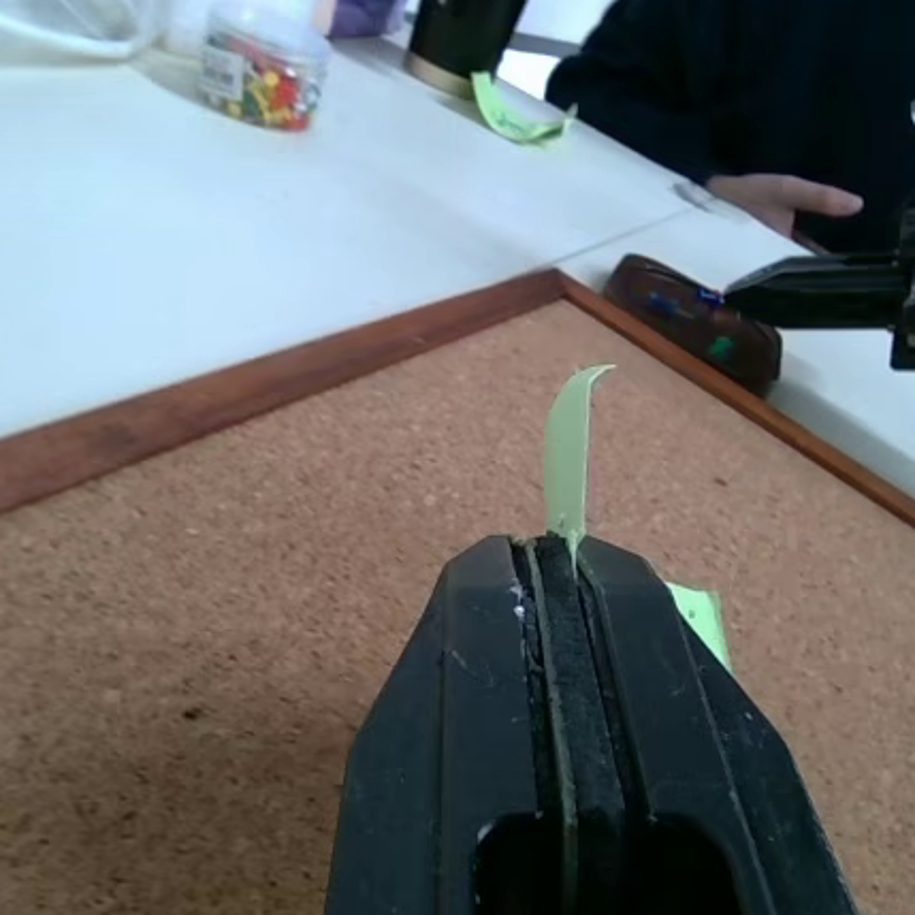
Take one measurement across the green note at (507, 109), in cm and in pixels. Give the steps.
True size ≈ 6.4 cm
Endpoints: (476, 97), (561, 131)
Size in pixels = √((561 − 476)² + (131 − 97)²) = 92 px
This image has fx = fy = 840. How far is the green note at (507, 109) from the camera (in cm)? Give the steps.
Distance = focal length × true size ÷ size in pixels = 840 × 6.4 ÷ 92 = 58.4 cm
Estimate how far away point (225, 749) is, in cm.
13.7
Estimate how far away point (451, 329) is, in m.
0.283
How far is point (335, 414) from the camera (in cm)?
22.1
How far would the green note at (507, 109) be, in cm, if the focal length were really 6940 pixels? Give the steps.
Distance = focal length × true size ÷ size in pixels = 6940 × 6.4 ÷ 92 = 482.8 cm
